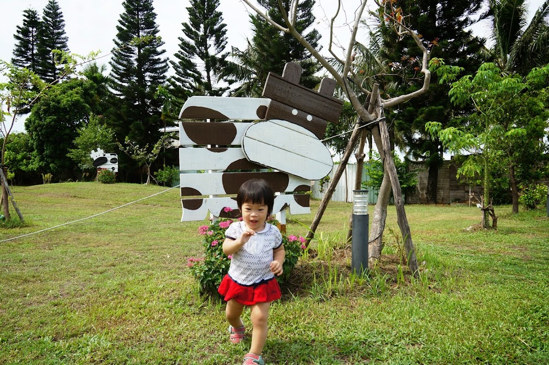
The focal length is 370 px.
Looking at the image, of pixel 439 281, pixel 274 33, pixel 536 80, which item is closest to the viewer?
pixel 439 281

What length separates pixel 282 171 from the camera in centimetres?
360

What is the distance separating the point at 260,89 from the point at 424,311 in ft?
50.3

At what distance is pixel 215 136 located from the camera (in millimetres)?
3412

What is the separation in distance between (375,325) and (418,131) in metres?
12.8

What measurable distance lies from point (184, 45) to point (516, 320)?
61.3ft

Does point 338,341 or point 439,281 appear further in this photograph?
point 439,281

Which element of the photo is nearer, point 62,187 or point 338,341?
point 338,341

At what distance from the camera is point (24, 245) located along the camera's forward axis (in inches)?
191

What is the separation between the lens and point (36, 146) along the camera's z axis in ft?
63.5

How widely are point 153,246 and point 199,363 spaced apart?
11.0 feet

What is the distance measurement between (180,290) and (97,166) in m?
16.1

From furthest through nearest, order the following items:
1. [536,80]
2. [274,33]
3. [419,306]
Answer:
[274,33], [536,80], [419,306]

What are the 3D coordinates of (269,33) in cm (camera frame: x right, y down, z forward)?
(-22, -636, 1595)

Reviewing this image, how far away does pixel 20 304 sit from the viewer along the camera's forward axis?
2809 millimetres

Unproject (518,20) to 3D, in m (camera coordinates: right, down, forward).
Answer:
(9.36, -6.23, 14.30)

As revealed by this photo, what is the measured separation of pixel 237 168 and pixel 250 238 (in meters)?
1.58

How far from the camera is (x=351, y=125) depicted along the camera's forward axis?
53.1 ft

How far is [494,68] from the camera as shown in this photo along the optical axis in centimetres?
599

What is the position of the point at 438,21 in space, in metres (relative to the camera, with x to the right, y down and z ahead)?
(5.92, -5.82, 13.45)

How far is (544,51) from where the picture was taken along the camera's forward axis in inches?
551

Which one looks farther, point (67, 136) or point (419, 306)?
point (67, 136)

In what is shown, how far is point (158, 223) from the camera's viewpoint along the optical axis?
24.2ft
